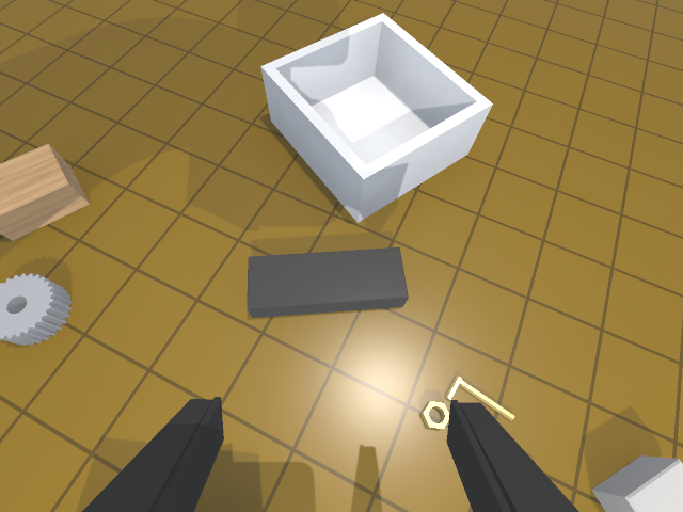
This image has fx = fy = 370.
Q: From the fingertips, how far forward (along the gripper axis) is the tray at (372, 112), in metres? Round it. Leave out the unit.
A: 0.23
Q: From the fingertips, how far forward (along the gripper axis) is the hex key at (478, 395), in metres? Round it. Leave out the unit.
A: 0.09
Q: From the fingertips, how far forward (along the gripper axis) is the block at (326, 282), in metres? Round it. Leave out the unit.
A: 0.12
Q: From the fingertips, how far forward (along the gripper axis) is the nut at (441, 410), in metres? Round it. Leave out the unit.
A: 0.09
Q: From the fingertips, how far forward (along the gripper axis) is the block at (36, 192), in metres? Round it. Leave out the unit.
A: 0.15
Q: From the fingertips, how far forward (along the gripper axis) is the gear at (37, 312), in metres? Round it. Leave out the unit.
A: 0.10
